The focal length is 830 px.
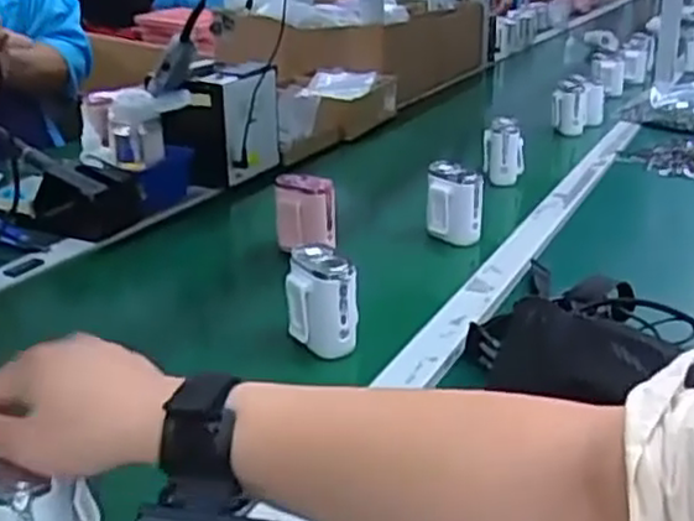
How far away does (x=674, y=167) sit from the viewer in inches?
47.22

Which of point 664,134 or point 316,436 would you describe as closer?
point 316,436

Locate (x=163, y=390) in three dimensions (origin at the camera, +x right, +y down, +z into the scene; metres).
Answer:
(-0.094, 0.067, 0.445)

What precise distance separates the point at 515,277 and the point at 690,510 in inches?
20.82

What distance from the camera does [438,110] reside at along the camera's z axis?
5.079 feet

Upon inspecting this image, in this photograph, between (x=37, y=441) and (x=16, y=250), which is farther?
(x=16, y=250)

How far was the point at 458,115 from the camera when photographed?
158.6 centimetres

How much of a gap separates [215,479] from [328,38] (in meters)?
1.280

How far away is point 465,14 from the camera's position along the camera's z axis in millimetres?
1769

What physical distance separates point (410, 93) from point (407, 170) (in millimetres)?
344

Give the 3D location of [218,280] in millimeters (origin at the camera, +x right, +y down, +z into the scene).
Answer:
(-157, 23, 1041)

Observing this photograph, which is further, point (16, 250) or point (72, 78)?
point (72, 78)

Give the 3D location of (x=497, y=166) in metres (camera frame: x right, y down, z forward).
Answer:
(0.211, -0.131, 1.147)

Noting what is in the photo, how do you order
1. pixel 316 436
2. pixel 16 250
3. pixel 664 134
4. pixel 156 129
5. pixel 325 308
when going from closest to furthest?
pixel 316 436 → pixel 325 308 → pixel 16 250 → pixel 156 129 → pixel 664 134

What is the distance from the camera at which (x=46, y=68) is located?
1.421 meters

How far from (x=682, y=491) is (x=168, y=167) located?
0.833 m

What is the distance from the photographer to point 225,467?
1.386 feet

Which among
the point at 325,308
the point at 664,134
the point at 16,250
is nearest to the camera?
the point at 325,308

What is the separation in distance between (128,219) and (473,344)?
0.507m

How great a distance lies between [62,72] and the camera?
1.460 metres

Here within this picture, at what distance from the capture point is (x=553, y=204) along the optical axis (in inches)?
41.76

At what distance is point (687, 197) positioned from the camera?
1.134 meters

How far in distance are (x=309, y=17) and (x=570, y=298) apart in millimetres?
1016
